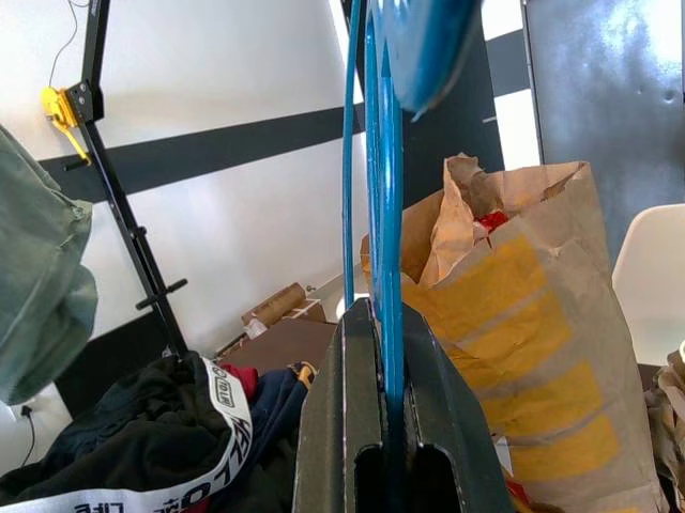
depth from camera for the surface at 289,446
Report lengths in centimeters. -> 31.2 centimeters, roughly.
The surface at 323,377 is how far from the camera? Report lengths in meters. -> Roughly 0.077 meters.
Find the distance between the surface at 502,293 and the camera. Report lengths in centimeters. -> Somewhere near 27.6 centimeters.
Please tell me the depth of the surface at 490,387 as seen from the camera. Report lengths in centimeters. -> It's about 27.6 centimeters away.
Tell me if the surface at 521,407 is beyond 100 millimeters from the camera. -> Yes.
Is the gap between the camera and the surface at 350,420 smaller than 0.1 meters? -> Yes.
